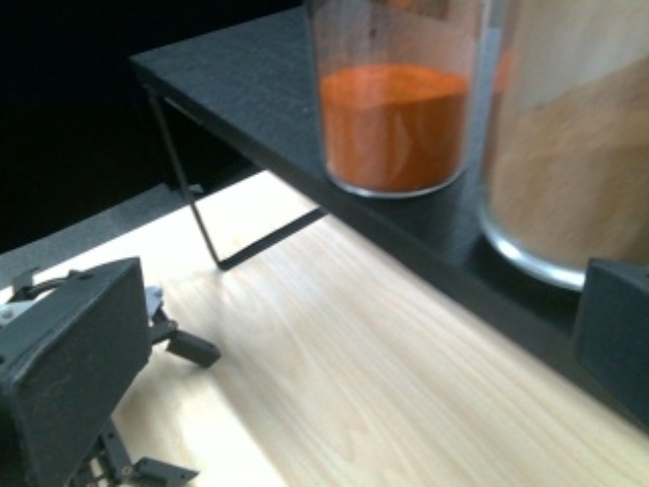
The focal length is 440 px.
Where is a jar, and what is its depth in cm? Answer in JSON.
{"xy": [396, 45], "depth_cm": 13.8}
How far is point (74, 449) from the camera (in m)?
0.067
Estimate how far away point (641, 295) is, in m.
0.075
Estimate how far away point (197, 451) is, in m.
0.291
